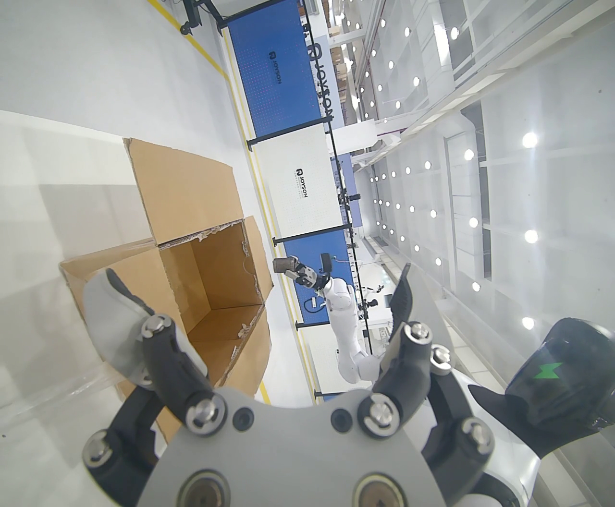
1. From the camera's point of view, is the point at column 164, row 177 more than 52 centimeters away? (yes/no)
no
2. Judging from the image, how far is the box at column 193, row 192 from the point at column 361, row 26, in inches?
approx. 338.4 inches
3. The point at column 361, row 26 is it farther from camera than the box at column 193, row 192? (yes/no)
yes
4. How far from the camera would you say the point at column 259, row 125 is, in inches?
approx. 117.8 inches
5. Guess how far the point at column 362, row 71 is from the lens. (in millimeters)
approx. 6875 millimeters
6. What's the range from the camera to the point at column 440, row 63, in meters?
approx. 4.325 meters
